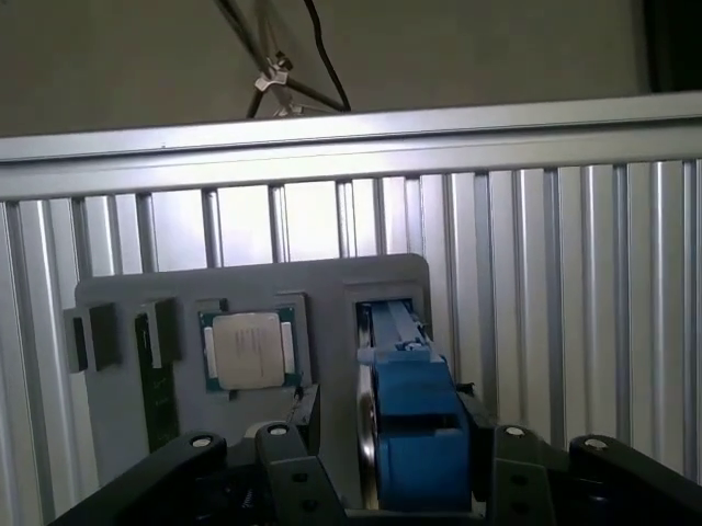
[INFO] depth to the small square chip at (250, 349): 24 cm
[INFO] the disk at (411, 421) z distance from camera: 11 cm
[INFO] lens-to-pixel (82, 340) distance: 23 cm
